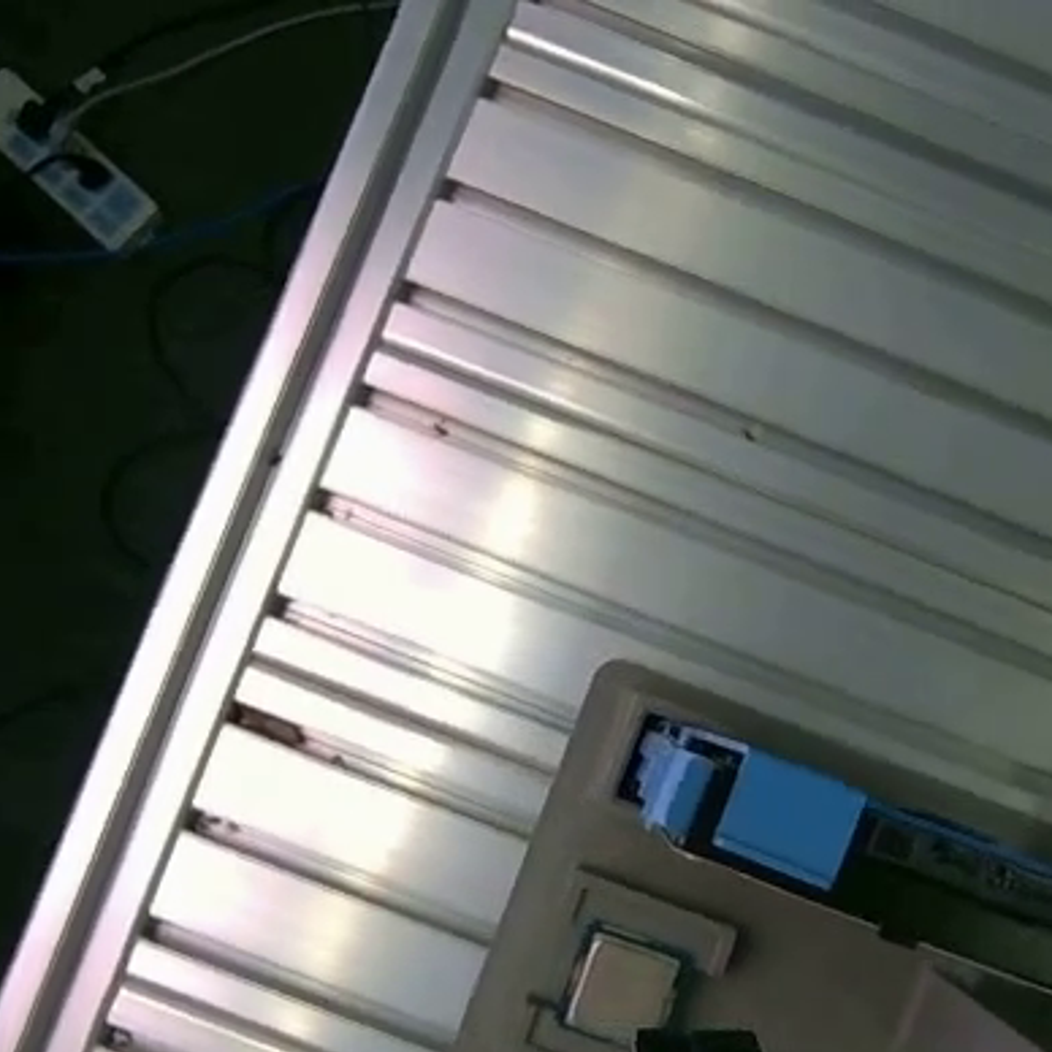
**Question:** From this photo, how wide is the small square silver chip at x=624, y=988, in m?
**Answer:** Close to 0.033 metres.

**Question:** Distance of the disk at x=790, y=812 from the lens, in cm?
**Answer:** Looks like 21.7 centimetres.

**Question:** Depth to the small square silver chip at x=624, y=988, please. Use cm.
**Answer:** That's 35.3 centimetres.

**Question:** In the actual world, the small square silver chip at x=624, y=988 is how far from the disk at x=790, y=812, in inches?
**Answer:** About 6.3 inches.

